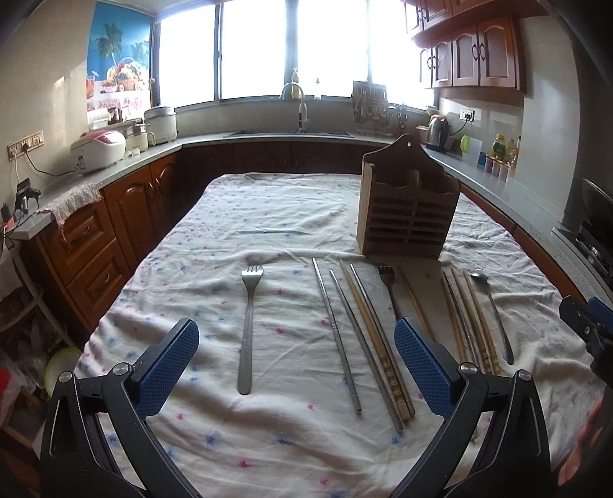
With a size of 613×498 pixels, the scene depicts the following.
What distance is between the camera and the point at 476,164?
1.007 m

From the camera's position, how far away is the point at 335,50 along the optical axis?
1427mm

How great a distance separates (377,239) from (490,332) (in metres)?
0.217

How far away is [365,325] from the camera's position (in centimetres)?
24.3

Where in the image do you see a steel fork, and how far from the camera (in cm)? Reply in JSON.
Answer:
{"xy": [248, 321], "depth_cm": 24.6}

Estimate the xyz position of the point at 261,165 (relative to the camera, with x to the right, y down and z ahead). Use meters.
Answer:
(-0.198, -0.511, 1.332)

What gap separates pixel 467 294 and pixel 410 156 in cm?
22.6

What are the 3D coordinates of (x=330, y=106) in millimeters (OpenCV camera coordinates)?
(270, -1111, 1555)

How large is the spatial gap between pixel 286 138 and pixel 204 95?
120.7cm

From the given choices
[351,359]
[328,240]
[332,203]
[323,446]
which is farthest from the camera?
[332,203]

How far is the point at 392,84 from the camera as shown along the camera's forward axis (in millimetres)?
1530

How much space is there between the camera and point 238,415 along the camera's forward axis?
0.156 metres

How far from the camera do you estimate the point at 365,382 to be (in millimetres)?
185

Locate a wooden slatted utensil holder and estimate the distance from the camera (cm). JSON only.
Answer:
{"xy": [408, 214], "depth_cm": 30.8}

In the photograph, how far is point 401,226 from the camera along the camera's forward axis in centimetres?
31.9

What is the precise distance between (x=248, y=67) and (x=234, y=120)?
0.539 metres

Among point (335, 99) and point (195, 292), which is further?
point (335, 99)

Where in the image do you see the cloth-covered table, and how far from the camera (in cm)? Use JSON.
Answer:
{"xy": [268, 230], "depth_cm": 41.2}

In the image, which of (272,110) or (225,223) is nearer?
(225,223)

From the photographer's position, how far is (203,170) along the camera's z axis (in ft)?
4.463

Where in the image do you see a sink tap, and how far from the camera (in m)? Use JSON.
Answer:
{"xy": [302, 105], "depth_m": 1.466}
